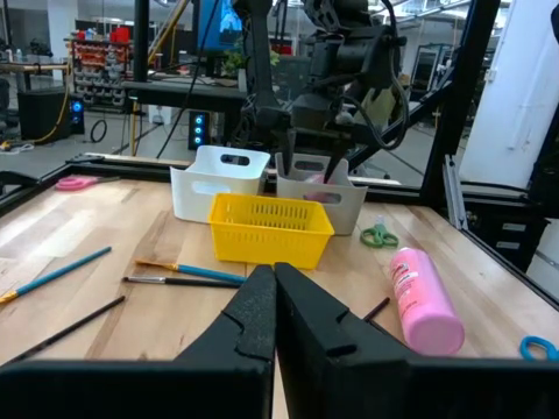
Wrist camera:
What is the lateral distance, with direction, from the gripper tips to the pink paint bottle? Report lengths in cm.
15.7 cm to the right
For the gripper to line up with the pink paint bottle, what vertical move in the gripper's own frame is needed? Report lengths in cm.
14.3 cm down
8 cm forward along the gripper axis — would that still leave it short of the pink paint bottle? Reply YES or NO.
YES
